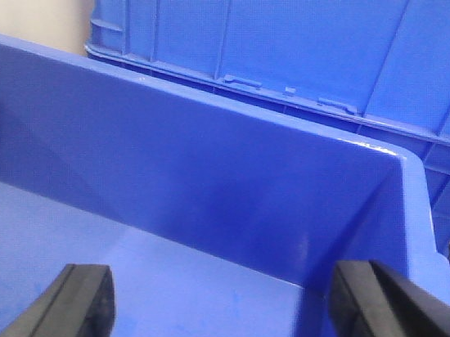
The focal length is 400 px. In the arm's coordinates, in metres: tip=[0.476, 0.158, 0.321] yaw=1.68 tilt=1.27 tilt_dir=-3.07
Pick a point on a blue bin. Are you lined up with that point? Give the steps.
Blue bin: pixel (220, 204)
Where the gripper would land if it went straight down: below the image
Offset right in the image ~ 0.023 m
Offset up in the image ~ 0.214 m
Image right, in the arm's axes = (cos(yaw), sin(yaw)) = (cos(1.68), sin(1.68)) = (-0.109, 0.994)
Image up, in the arm's axes = (-sin(yaw), cos(yaw)) = (-0.994, -0.109)
Move = offset right * image right + offset up * image up = 0.023 * (-0.109, 0.994) + 0.214 * (-0.994, -0.109) = (-0.215, 0.000) m
Target = tip + move = (0.476, 0.158) + (-0.215, 0.000) = (0.261, 0.158) m
Distance to move = sqrt((-0.215)**2 + 0.000**2) = 0.215 m
Lined up (within 0.02 m)? 0.215 >= 0.02, so no
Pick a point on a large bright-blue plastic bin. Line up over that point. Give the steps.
Large bright-blue plastic bin: pixel (388, 71)
Where the gripper would land if it went straight down: below the image
Offset right in the image ~ 0.148 m
Offset up in the image ~ 0.254 m
Image right, in the arm's axes = (cos(yaw), sin(yaw)) = (cos(1.68), sin(1.68)) = (-0.109, 0.994)
Image up, in the arm's axes = (-sin(yaw), cos(yaw)) = (-0.994, -0.109)
Move = offset right * image right + offset up * image up = 0.148 * (-0.109, 0.994) + 0.254 * (-0.994, -0.109) = (-0.269, 0.119) m
Target = tip + move = (0.476, 0.158) + (-0.269, 0.119) = (0.207, 0.277) m
Distance to move = sqrt((-0.269)**2 + 0.119**2) = 0.294 m
Lined up before moving (within 0.02 m)? 0.294 >= 0.02, so no
